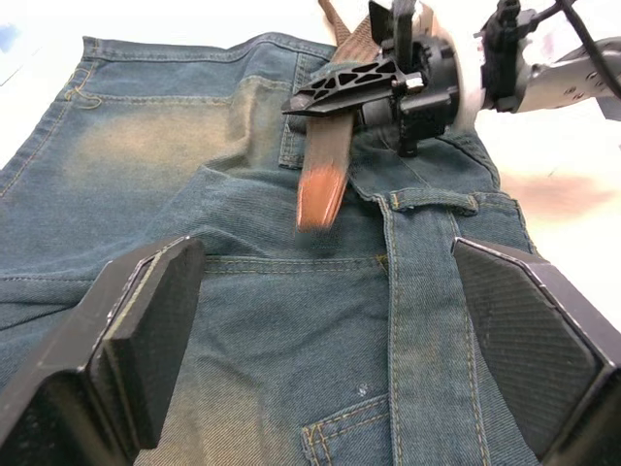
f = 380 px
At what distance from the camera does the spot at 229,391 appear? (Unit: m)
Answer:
0.206 m
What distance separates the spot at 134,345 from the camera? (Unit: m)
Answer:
0.063 m
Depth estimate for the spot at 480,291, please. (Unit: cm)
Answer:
9.3 cm
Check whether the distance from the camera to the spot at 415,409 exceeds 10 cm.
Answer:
yes
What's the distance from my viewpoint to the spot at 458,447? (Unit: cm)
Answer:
18.8 cm
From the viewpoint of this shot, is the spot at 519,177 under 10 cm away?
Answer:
no
